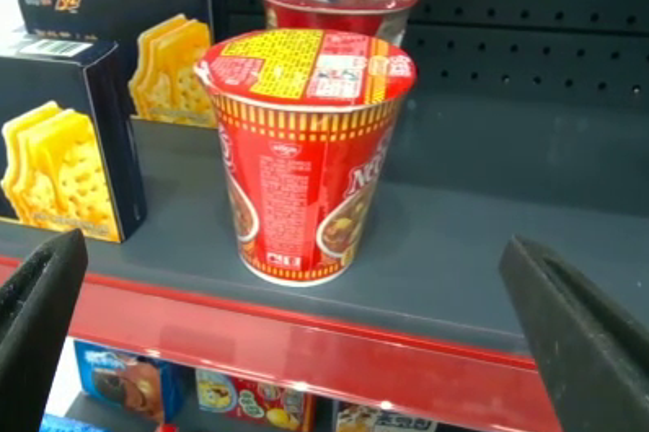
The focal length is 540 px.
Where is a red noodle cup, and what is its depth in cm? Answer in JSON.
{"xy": [307, 85], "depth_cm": 20.7}
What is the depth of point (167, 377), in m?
0.62
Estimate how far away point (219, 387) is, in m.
0.63
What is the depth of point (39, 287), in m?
0.10
